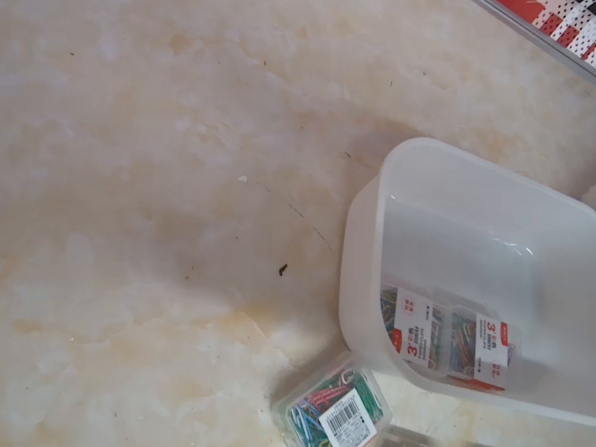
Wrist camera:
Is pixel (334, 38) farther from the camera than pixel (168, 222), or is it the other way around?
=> pixel (334, 38)
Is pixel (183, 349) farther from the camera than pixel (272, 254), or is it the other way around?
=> pixel (272, 254)
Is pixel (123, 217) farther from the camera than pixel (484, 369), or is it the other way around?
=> pixel (484, 369)
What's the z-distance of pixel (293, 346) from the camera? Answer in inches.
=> 10.9in or so.
